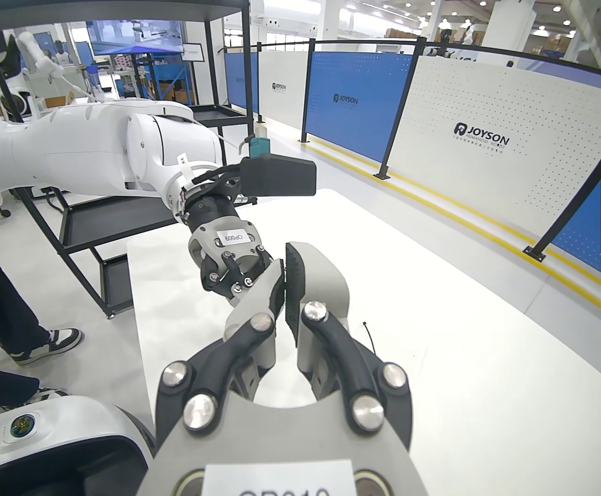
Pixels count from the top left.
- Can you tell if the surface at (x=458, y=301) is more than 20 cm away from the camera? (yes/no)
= yes
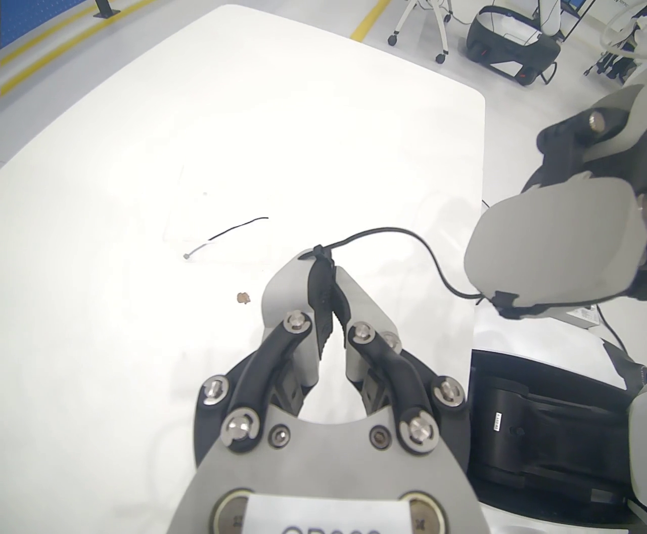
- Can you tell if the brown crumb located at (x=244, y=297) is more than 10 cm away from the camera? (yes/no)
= yes
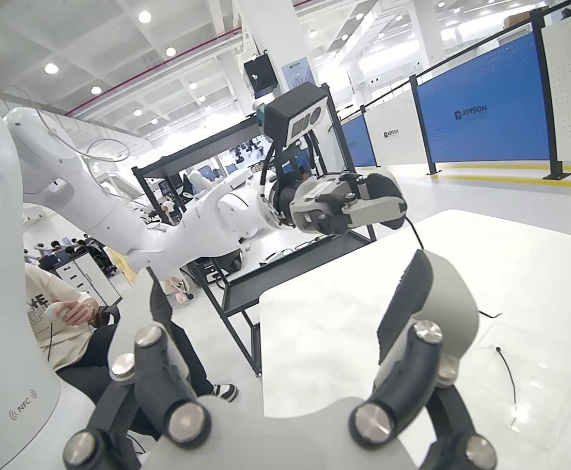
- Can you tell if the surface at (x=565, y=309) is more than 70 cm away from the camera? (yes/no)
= no
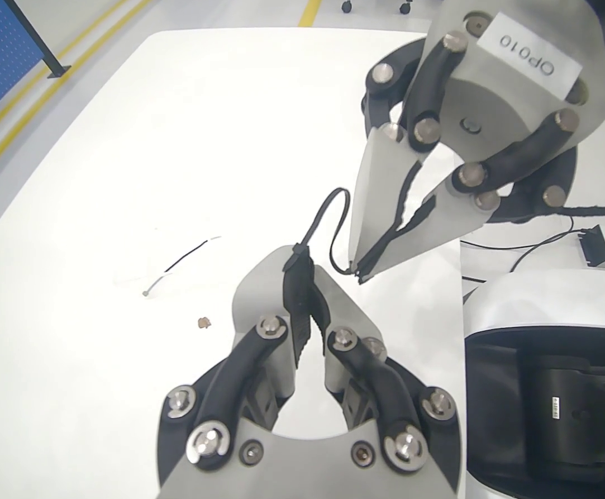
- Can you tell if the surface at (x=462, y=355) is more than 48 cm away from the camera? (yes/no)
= no
